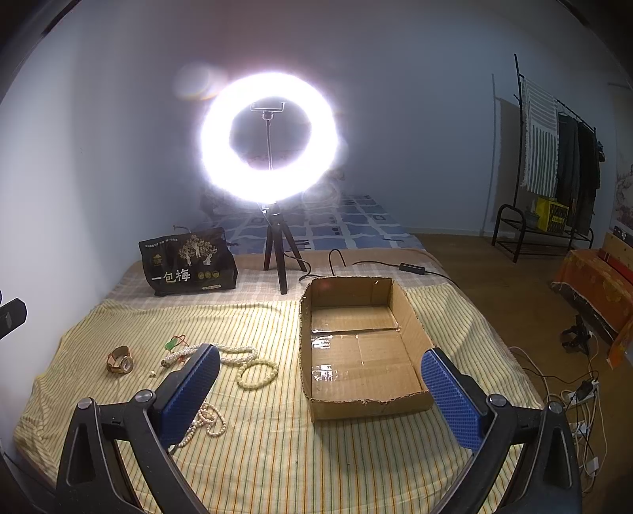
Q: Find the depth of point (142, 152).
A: 641 mm
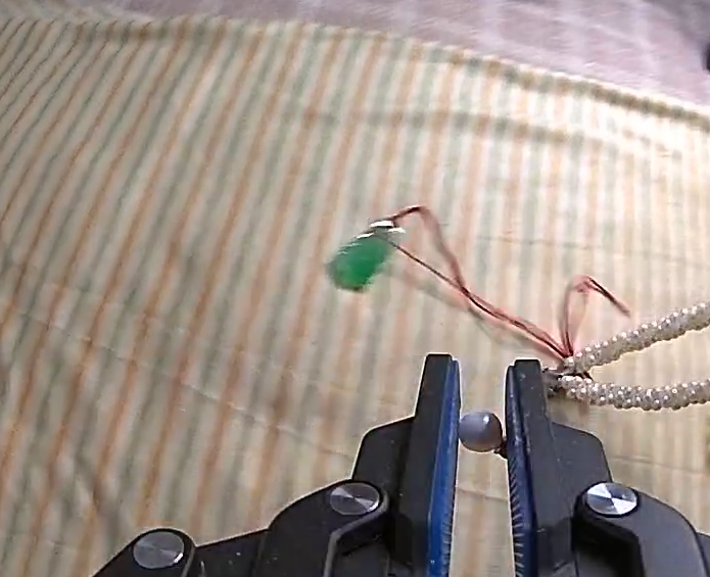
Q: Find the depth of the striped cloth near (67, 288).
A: 221 mm
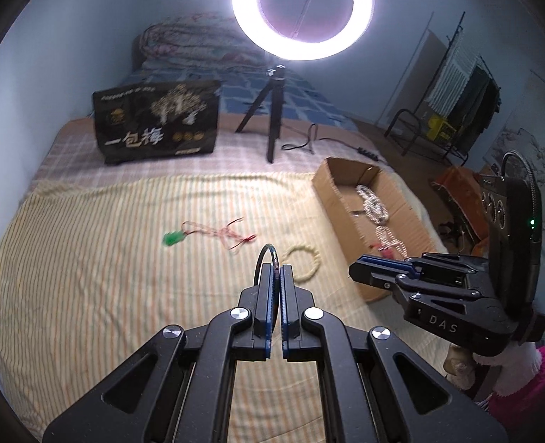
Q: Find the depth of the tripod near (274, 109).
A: 395 mm
